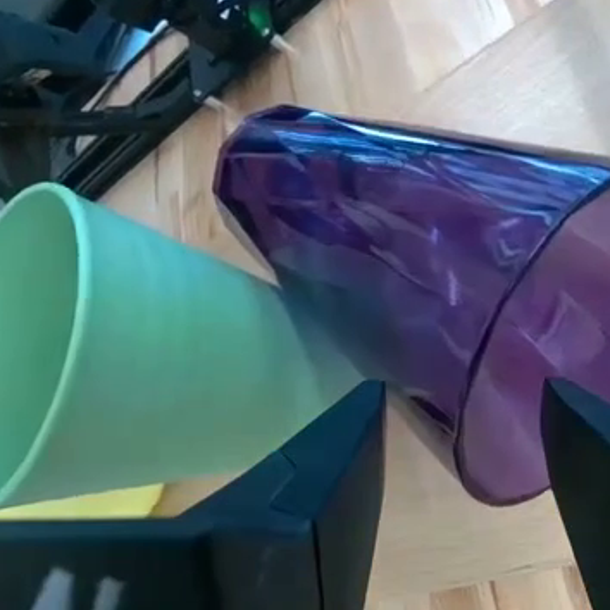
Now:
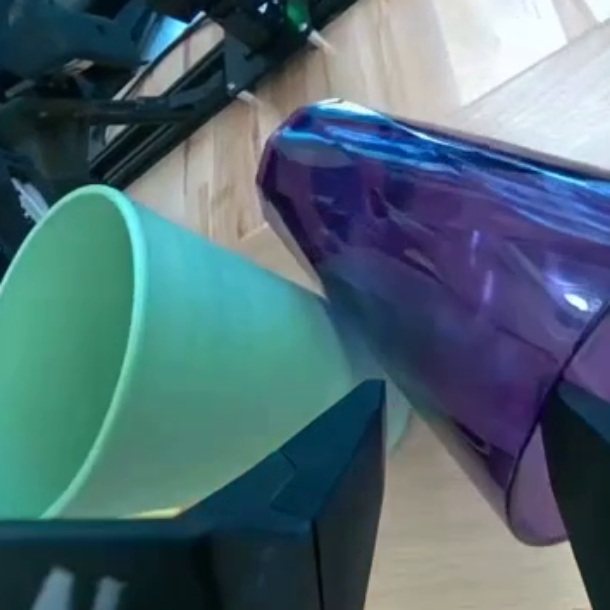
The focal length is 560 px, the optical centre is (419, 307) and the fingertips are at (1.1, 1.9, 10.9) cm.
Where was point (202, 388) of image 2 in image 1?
[150, 376]
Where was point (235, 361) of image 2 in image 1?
[184, 348]
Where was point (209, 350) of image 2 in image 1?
[158, 341]
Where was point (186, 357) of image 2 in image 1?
[134, 349]
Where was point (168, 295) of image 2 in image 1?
[113, 286]
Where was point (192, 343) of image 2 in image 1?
[139, 334]
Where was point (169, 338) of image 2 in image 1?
[115, 329]
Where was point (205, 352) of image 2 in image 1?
[155, 343]
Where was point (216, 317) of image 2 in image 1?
[164, 306]
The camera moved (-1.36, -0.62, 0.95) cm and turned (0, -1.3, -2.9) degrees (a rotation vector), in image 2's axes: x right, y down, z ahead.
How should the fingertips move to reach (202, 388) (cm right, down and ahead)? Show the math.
Match in image 1: (150, 376)
Lens distortion: small
Corrected for the turn = (150, 376) rotated by (0, 1.3, 2.9) degrees = (162, 362)
Shift in x = 162 - 202 = -40 px
Pixels from centre = 162 - 419 = -257 px
Depth = (focal length * move right - pixels from centre * move ahead) / shift = (560 * (-1.36) - (-257) * 0.95) / (-40) = (-761.6 - (-244.15)) / (-40) = -517.45 / (-40) = 12.9 cm
Right of the camera = (x - centre x) * depth / focal length = (202 - 419) * 12.9 / 560 = -5.0 cm
Down from the camera = (y - centre y) * depth / focal length = (388 - 307) * 12.9 / 560 = 1.9 cm
From the fingertips = (right, down, depth) - fingertips = (-5.0, 1.9, 12.9) - (1.1, 1.9, 10.9) = (-6.1, 0.0, 2.0) cm
Would closing now pinch that exact spot? no
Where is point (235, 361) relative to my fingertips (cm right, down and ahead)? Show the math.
Match in image 1: (184, 348)
Lens distortion: small
Corrected for the turn = (184, 348) rotated by (0, 1.3, 2.9) degrees = (197, 336)
Shift in x = 197 - 235 = -38 px
Pixels from centre = 197 - 419 = -222 px
Depth = (focal length * move right - pixels from centre * move ahead) / shift = (560 * (-1.36) - (-222) * 0.95) / (-38) = (-761.6 - (-210.9)) / (-38) = -550.7 / (-38) = 14.5 cm
Right of the camera = (x - centre x) * depth / focal length = (235 - 419) * 14.5 / 560 = -4.8 cm
Down from the camera = (y - centre y) * depth / focal length = (361 - 307) * 14.5 / 560 = 1.4 cm
From the fingertips = (right, down, depth) - fingertips = (-4.8, 1.4, 14.5) - (1.1, 1.9, 10.9) = (-5.9, -0.5, 3.6) cm
Would closing now pinch that exact spot? no
